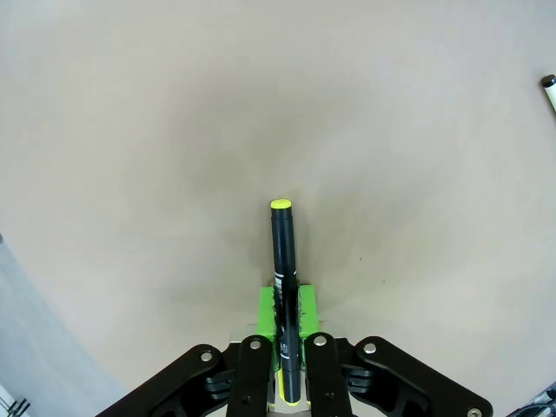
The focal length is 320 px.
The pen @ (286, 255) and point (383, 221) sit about 49 millimeters from each other.
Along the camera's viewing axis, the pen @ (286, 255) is 139 millimeters out.
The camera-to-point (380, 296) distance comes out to 155 millimeters.
